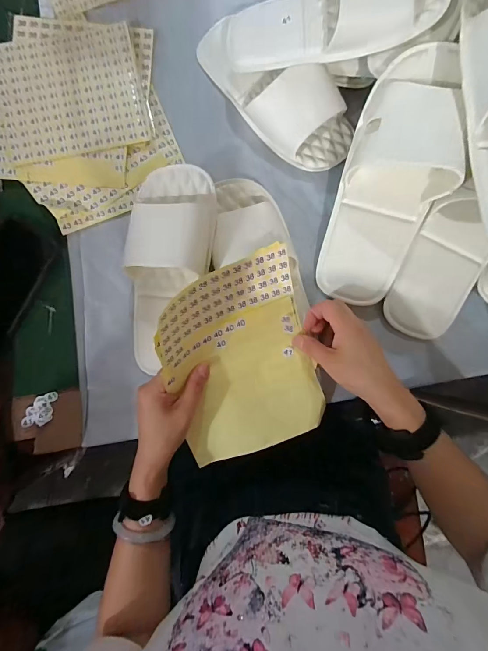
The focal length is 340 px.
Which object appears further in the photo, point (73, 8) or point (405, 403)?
point (73, 8)

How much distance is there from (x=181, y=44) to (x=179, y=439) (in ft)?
1.589

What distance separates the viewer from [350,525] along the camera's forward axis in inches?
13.58

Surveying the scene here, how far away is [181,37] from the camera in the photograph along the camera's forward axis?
1.410 feet

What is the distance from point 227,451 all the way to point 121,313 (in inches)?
8.15

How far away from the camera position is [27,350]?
0.387m

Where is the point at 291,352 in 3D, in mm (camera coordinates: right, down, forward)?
(55, 31, 392)

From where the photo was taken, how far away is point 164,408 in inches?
13.36

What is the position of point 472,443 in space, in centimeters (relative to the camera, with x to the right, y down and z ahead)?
(77.2, 39.9, 113.9)

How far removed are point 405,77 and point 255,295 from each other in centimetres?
28.2

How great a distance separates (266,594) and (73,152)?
1.626ft

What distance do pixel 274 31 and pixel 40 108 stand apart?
11.31 inches

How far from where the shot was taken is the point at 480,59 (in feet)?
1.026

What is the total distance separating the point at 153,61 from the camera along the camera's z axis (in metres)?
0.425

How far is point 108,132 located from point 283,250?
0.262 metres

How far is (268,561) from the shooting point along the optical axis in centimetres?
28.6

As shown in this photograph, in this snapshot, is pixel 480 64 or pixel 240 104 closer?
pixel 480 64

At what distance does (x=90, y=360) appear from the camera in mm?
392

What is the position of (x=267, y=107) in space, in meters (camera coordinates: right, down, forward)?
(0.028, -0.258, 0.399)

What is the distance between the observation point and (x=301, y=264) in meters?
0.421
